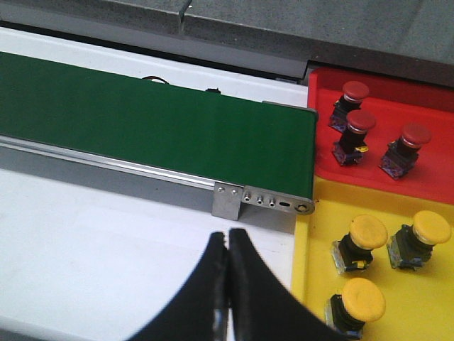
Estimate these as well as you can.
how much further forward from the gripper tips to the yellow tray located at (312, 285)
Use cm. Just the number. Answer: 22.1
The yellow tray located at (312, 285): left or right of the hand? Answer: right
